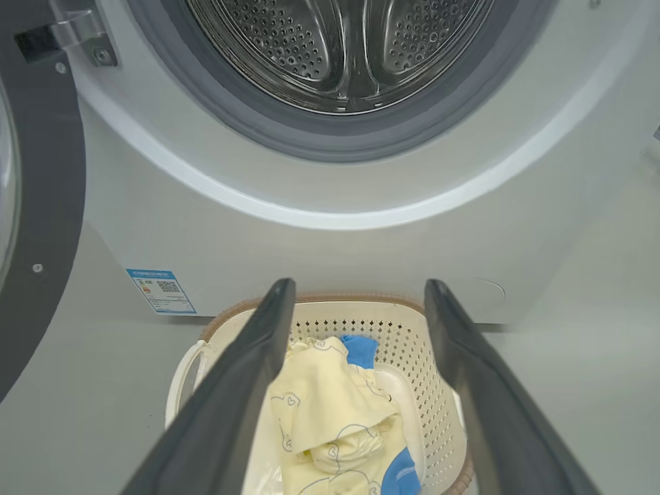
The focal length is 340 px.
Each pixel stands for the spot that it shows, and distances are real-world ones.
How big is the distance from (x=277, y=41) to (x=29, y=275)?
0.860 ft

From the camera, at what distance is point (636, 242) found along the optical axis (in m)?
0.647

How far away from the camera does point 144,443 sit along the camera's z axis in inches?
17.51

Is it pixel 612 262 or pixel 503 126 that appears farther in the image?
pixel 612 262

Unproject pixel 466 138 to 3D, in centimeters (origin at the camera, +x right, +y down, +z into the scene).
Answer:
(12.8, -10.2, 30.5)

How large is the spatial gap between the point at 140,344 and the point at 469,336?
579 mm

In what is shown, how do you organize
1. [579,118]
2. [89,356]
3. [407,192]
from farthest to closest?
[89,356] → [407,192] → [579,118]

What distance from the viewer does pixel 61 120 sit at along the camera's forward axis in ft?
0.823

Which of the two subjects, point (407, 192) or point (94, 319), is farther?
point (94, 319)

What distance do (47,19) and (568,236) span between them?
0.498 meters

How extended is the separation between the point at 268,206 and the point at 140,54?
174 millimetres

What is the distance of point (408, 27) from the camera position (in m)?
0.269

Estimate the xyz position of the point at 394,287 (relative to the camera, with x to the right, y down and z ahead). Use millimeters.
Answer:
(87, 55, 451)

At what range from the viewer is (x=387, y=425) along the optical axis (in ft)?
1.263

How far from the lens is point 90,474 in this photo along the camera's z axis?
1.392ft

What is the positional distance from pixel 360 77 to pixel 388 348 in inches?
13.16

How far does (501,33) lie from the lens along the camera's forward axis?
241mm

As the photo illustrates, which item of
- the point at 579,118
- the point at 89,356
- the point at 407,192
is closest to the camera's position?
the point at 579,118

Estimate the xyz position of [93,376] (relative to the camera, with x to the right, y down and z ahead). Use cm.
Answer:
(-34.0, 18.6, 50.9)

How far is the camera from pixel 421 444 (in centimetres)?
39.3

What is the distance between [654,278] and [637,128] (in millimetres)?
502

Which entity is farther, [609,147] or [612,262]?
[612,262]

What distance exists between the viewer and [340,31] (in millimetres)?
279
